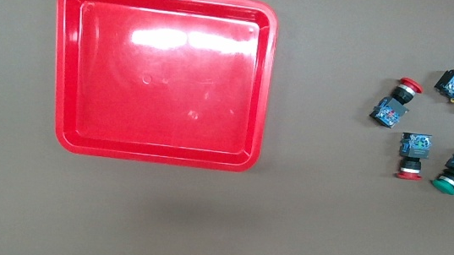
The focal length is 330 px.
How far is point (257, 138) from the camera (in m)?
0.529
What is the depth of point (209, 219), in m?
0.586
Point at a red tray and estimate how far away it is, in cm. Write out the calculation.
Pixel: (164, 68)
Opposite edges: (56, 63), (268, 89)
Size in pixels = sqrt((268 - 56)^2 + (89 - 63)^2) = 214 px
Real size: about 33.0 cm
Depth = focal length * real size / size in pixels = 330 * 33.0 / 214 = 50.9 cm
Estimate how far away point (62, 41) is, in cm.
49.5
